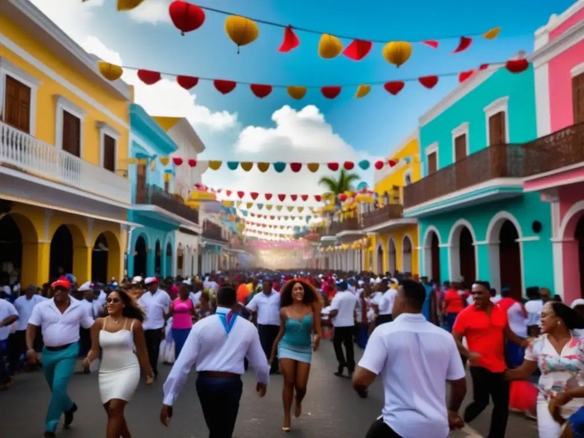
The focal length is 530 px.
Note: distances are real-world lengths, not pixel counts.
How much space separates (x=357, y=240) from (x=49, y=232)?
25.9 m

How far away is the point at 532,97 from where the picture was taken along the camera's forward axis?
13930 millimetres

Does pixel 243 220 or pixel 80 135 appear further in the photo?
pixel 243 220

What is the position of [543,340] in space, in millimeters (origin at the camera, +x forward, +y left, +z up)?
(4363, -2054, -995)

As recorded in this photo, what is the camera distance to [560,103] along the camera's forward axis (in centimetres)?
1288

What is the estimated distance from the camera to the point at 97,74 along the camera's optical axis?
1655 centimetres

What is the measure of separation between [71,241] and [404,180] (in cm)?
1556

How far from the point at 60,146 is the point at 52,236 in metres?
2.50

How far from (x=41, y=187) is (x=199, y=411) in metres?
8.68

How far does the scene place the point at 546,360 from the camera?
4.21 metres

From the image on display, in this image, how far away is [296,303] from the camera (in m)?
6.39

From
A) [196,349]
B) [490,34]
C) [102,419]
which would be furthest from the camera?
[490,34]

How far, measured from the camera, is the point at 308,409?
660 centimetres

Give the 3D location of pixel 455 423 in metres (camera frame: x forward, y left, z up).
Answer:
(4.35, -1.33, -1.67)

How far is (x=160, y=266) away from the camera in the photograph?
2688cm

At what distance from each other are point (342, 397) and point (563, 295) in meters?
7.91

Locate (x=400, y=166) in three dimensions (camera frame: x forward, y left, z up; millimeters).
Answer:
(26312, -5328, 2601)

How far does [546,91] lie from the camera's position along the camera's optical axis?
526 inches

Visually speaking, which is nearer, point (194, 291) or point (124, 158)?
point (194, 291)

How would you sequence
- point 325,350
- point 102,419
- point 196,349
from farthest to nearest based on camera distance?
point 325,350, point 102,419, point 196,349

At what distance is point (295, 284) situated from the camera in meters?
6.45

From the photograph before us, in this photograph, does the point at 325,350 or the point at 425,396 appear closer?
the point at 425,396

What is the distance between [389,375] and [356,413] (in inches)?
144
